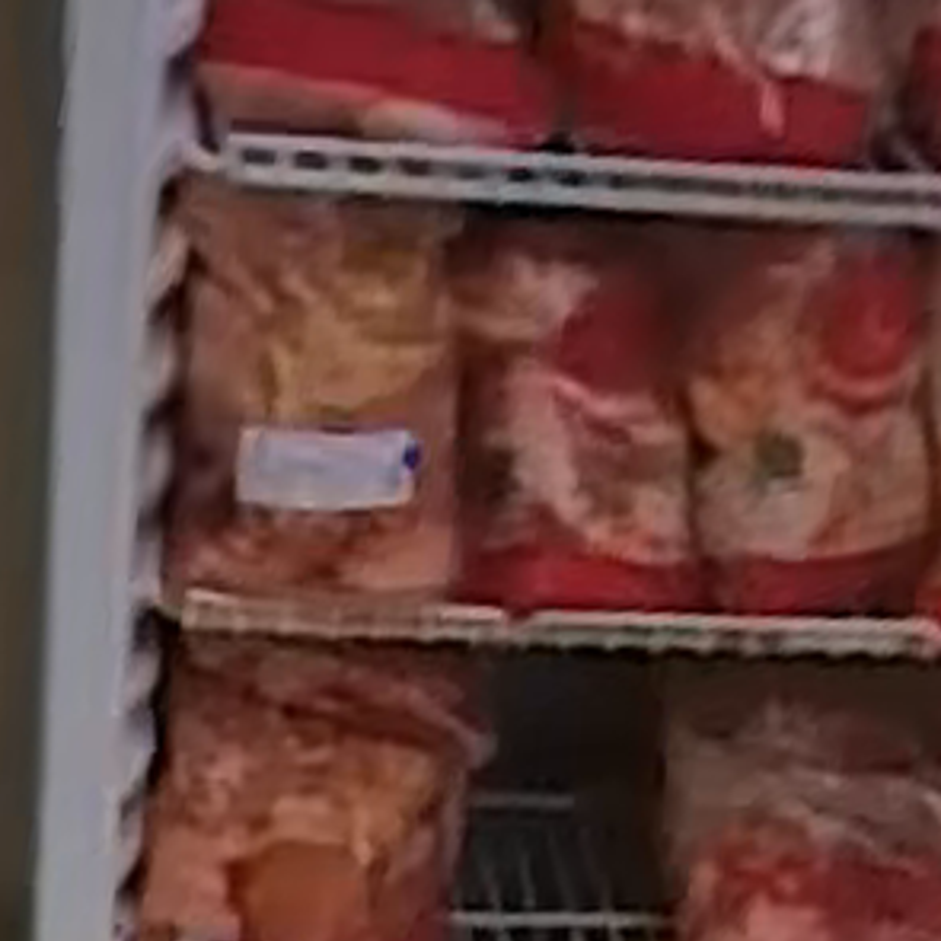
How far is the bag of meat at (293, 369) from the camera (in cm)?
104.7
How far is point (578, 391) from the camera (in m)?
1.048
